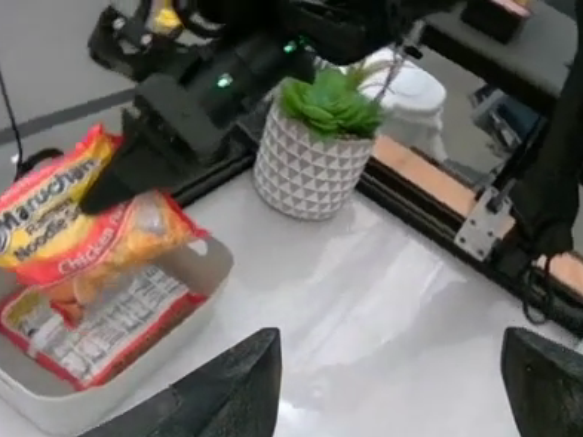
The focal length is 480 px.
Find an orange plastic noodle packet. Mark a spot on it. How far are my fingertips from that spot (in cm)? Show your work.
Where the fingertips would meet: pixel (397, 355), depth ~ 11.0 cm
Orange plastic noodle packet: pixel (70, 251), depth ~ 32.6 cm
Ahead = object depth - fingertip depth = 32.6 - 11.0 = 21.6 cm
Right of the fingertips ~ -20.3 cm
Down from the fingertips ~ -3.3 cm
Total distance = sqrt(ahead**2 + right**2 + down**2) = sqrt(21.6**2 + (-20.3)**2 + (-3.3)**2) = 29.8 cm
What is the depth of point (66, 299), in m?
0.347
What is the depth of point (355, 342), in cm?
52.1
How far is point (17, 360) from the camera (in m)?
0.387
